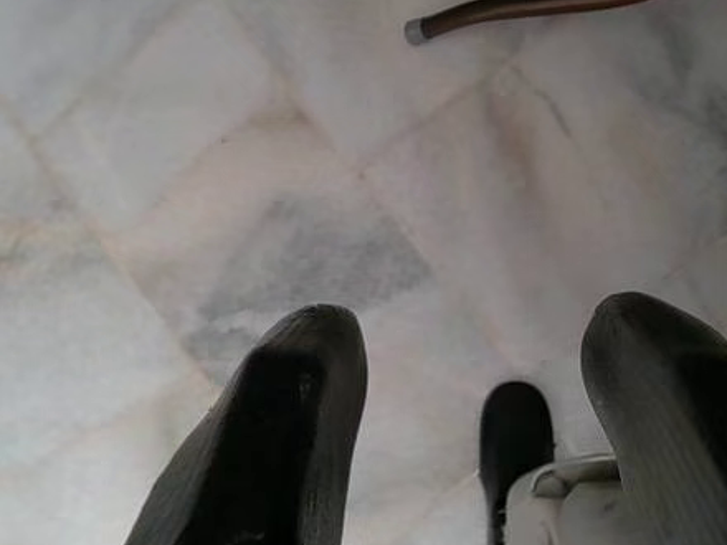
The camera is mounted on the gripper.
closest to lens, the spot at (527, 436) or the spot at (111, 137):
the spot at (527, 436)
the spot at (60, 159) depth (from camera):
0.76 m
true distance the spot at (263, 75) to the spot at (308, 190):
0.14 m
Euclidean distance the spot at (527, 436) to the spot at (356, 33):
0.46 m
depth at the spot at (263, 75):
0.74 m
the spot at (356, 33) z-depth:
0.73 m
